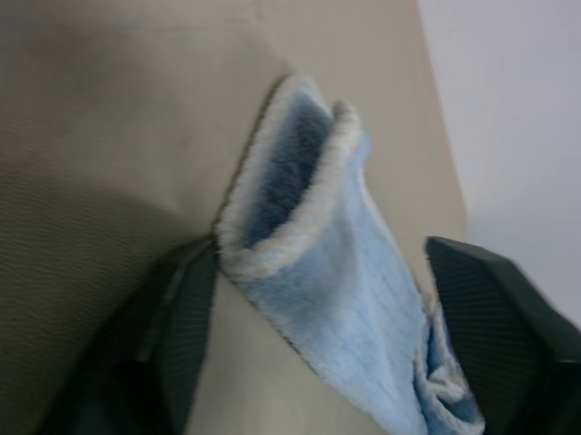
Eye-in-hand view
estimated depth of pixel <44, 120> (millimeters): 67
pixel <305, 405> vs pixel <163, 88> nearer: pixel <163, 88>
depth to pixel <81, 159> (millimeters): 72
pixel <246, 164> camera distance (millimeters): 109
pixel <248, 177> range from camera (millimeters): 107
